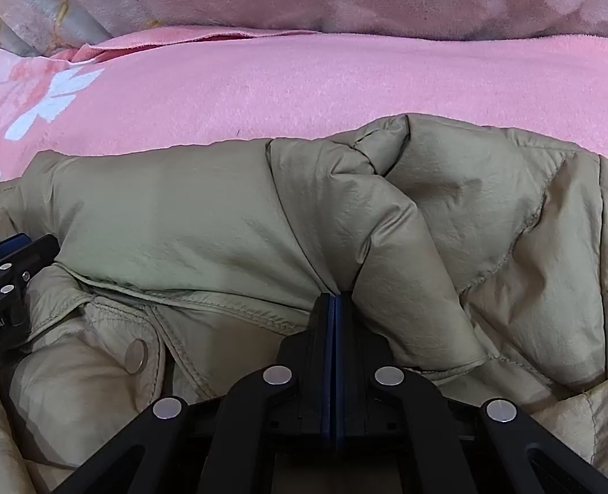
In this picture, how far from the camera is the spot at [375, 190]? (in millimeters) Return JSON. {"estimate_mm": 96}
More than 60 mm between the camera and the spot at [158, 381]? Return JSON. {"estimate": true}
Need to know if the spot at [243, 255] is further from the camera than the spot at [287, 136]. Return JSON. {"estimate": false}
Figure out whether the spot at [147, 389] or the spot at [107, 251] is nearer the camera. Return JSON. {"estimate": "spot at [147, 389]"}
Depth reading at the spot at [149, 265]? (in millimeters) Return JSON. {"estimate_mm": 118}
